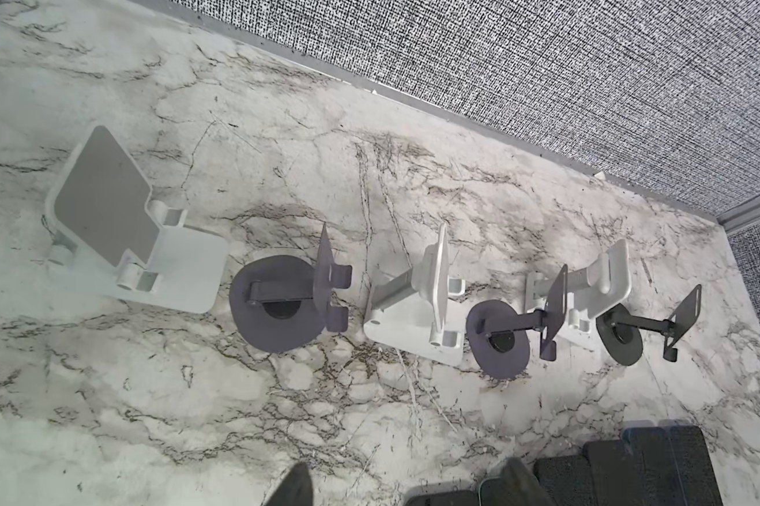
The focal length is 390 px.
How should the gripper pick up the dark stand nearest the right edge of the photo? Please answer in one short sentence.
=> It should grasp the arm gently and lift slowly, taking care not to strike the neighbouring white stand.
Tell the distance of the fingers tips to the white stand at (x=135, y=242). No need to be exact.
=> 26 cm
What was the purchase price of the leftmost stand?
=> The purchase price of the leftmost stand cannot be determined from the photo.
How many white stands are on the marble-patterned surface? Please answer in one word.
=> Three
